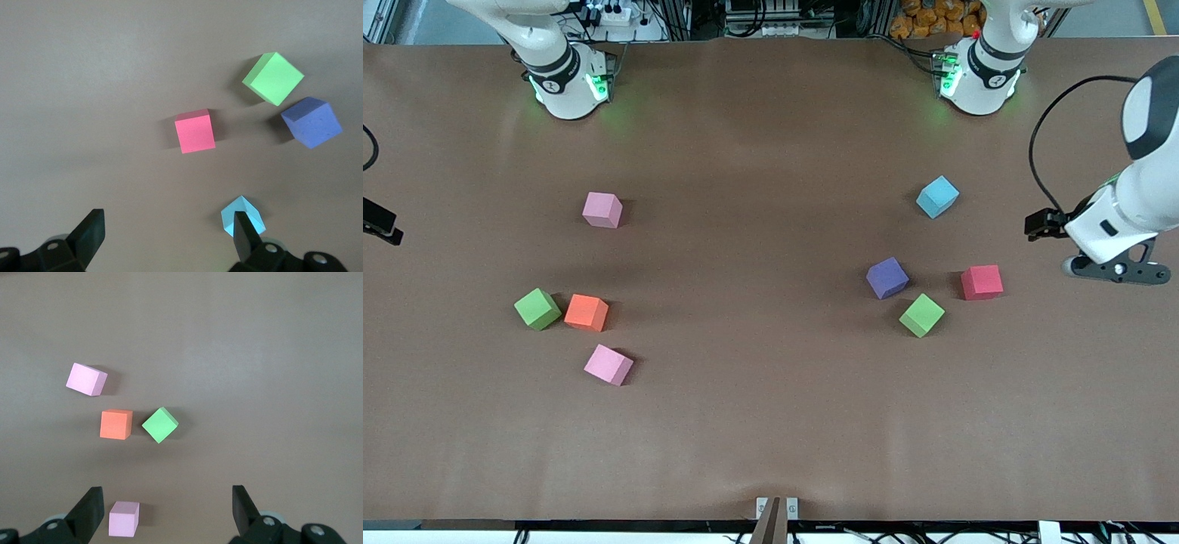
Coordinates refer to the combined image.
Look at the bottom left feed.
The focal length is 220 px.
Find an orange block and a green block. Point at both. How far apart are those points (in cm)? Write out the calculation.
Orange block: pixel (117, 424), depth ≈ 51.1 cm
Green block: pixel (159, 426), depth ≈ 51.1 cm
Difference across the image ≈ 10.1 cm
Depth difference = 51.1 - 51.1 = 0.0 cm
Straight-line distance = √(difference across the image² + depth difference²) = √(10.1² + 0.0²) = 10.1 cm
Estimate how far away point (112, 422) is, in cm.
51.1
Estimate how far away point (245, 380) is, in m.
0.557
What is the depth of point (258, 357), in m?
0.552
